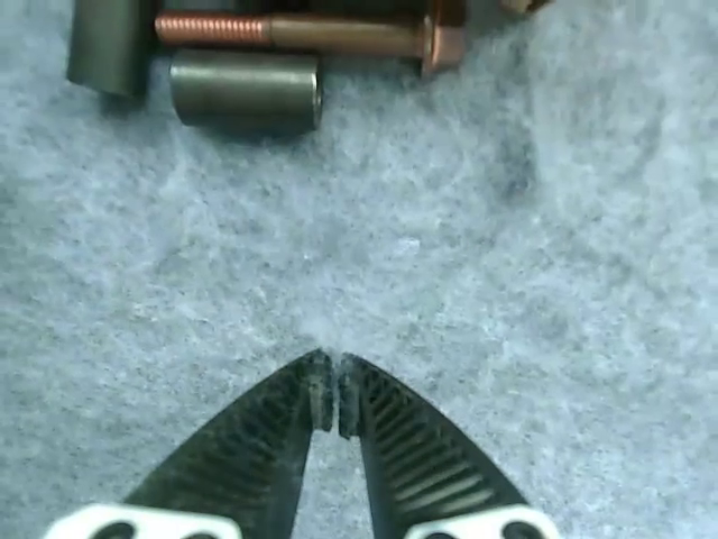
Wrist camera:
[request] how far is the surface at <496, 32> from the surface at <392, 394> in real life
[reply] I get 9.2 cm.
[request] Which one is deeper in the image, the surface at <240, 134> or the surface at <392, 394>?
[reply] the surface at <240, 134>
[request] What depth does the camera see the surface at <496, 32> at?
[reply] About 12.7 cm from the camera.
[request] What is the range offset of the surface at <488, 410> behind the surface at <297, 24>?
[reply] 3.0 cm more distance.
[request] I want to know how far the surface at <288, 297> is from the camera.
[reply] Approximately 14.5 cm.
[request] Find the distance between the surface at <214, 140> and the camera.
[reply] About 13.6 cm.
[request] Distance from the surface at <214, 140> to the surface at <488, 410>?
[reply] It's about 10.9 cm.
[request] If I drew a straight line from the surface at <240, 134> to the surface at <288, 297>, how long would it be?
[reply] Roughly 4.6 cm in a straight line.
